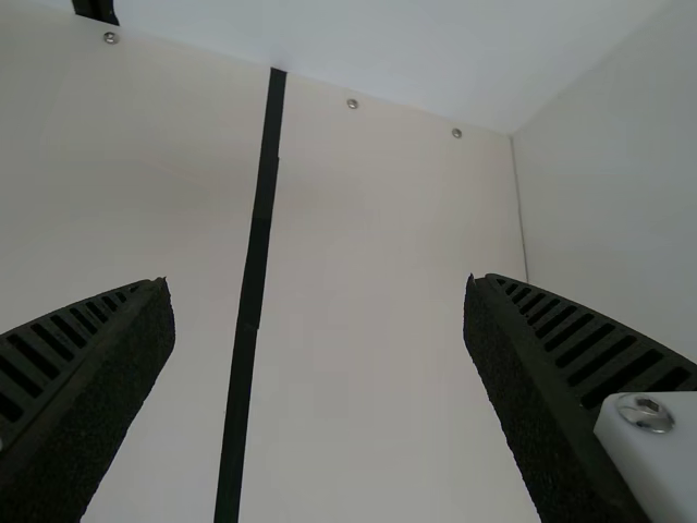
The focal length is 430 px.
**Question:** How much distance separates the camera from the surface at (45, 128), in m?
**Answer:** approximately 0.373m

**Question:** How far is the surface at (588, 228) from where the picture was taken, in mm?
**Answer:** approximately 433mm

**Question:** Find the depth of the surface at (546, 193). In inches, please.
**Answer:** approximately 19.5in

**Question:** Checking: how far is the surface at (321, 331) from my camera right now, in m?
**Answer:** approximately 0.396m

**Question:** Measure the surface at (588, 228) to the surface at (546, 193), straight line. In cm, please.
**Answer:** approximately 7.9cm

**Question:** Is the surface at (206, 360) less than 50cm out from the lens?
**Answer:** yes

